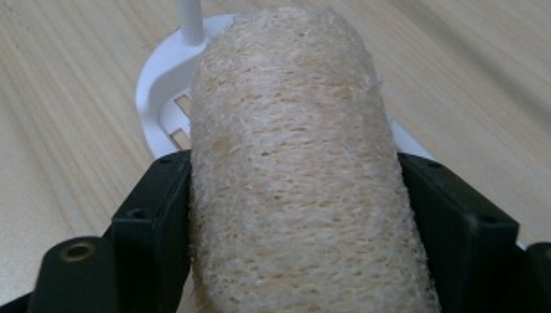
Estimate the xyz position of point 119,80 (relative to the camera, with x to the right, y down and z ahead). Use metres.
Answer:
(-0.058, -0.029, 0.143)

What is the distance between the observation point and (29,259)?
113 mm

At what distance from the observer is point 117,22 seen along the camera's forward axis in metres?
0.155

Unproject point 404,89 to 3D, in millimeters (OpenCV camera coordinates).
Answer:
(49, -26, 150)

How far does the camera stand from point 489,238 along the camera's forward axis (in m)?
0.063

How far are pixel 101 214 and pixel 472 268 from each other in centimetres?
10.3

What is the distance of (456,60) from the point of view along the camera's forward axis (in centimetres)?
15.8

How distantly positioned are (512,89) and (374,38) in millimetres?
56

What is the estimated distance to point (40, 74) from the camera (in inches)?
5.55

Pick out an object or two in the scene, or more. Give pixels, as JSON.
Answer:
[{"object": "loofah sponge", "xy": [298, 196]}]

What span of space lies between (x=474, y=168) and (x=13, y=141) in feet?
0.523

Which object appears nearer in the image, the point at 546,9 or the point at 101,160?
the point at 101,160

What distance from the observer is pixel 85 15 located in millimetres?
155

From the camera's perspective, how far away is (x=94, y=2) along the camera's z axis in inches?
6.22

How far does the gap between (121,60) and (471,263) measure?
0.440 feet

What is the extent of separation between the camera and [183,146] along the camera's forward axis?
13.1cm

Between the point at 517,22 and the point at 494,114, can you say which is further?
the point at 517,22

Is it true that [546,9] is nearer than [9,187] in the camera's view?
No
